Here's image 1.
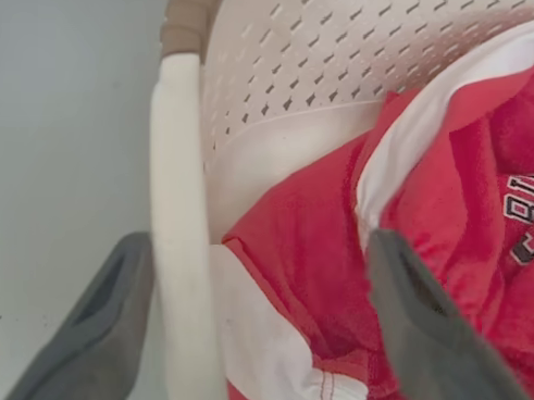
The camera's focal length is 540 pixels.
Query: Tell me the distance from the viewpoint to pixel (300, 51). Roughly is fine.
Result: In camera coordinates, pixel (300, 51) has a depth of 198 mm.
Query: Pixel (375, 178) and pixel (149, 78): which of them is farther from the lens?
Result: Depth comparison of pixel (375, 178) and pixel (149, 78): the farther is pixel (149, 78).
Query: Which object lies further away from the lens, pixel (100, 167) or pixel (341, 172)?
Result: Between pixel (100, 167) and pixel (341, 172), the object deeper in the scene is pixel (100, 167).
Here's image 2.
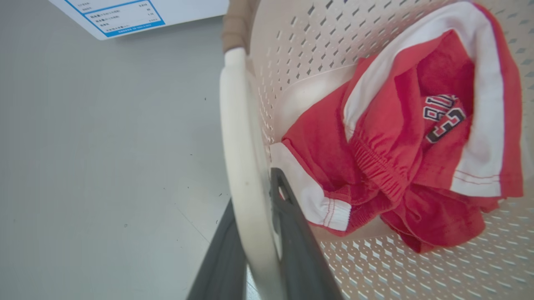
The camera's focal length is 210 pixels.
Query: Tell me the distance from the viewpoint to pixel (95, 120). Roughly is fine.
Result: The camera depth at pixel (95, 120) is 243 mm.
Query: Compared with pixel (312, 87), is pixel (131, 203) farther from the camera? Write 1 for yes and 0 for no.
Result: 1
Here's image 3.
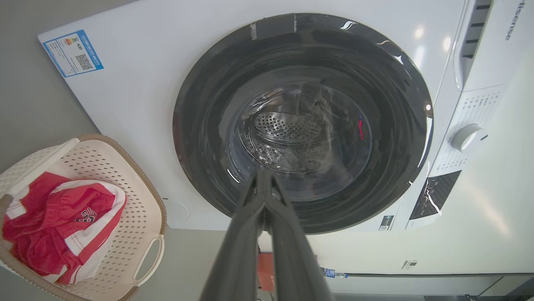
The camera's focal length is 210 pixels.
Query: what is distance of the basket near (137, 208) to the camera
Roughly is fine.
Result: The basket near (137, 208) has a depth from the camera of 503 mm.
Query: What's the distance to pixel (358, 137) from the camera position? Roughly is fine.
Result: Pixel (358, 137) has a depth from the camera of 411 mm.
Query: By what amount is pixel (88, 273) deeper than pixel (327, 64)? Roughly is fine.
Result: Seen from the camera, pixel (88, 273) lies further off than pixel (327, 64) by about 85 mm.
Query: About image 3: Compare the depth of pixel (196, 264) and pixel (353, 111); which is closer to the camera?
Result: Of pixel (196, 264) and pixel (353, 111), nearest the camera position is pixel (353, 111).
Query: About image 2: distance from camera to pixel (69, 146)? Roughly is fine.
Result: Pixel (69, 146) sits 242 mm from the camera.
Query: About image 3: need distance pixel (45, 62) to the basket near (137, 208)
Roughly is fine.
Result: A string stretched from pixel (45, 62) to the basket near (137, 208) would measure 371 mm.
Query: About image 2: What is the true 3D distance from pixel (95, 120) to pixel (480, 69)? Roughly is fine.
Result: Measured point to point, pixel (95, 120) and pixel (480, 69) are 375 mm apart.
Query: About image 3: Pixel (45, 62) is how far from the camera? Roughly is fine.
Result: Pixel (45, 62) sits 395 mm from the camera.
